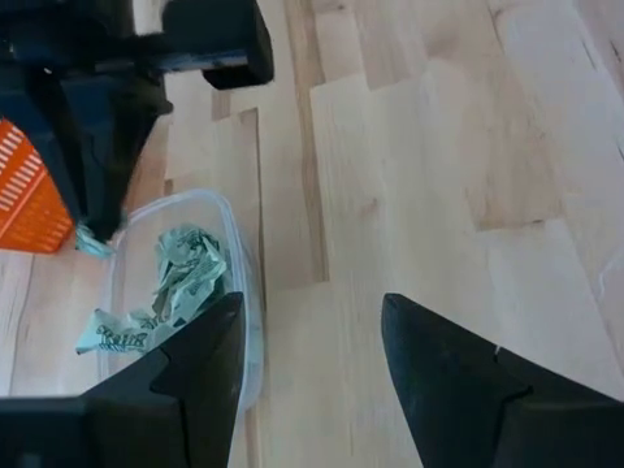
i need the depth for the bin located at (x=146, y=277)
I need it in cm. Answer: 30.6 cm
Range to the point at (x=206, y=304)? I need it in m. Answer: 0.240 m
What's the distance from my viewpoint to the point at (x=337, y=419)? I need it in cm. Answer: 22.8 cm
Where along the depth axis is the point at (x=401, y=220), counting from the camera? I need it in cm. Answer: 26.0 cm
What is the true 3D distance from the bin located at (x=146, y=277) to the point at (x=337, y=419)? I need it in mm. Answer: 172 mm
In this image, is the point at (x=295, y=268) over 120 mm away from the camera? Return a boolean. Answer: True
